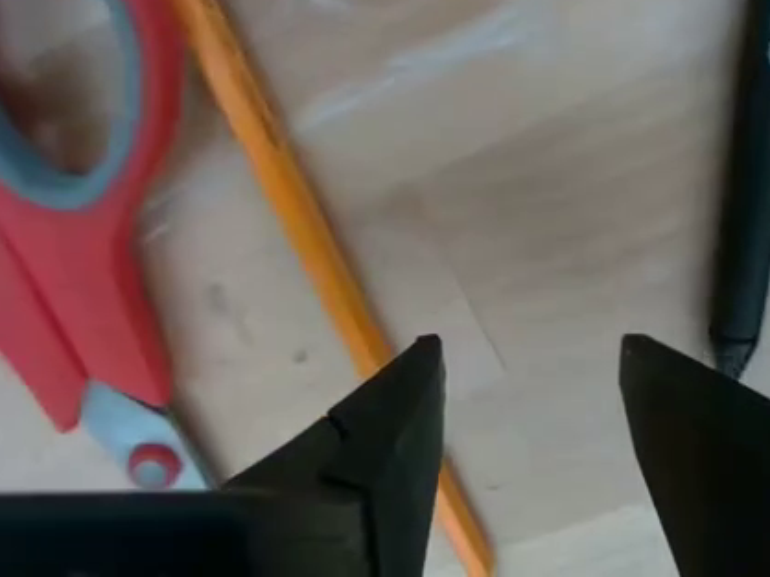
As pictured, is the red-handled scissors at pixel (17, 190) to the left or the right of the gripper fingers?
left
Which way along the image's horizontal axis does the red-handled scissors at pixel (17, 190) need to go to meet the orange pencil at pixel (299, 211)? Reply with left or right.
right
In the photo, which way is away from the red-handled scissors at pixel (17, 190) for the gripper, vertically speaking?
down
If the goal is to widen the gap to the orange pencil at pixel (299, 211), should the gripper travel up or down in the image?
down
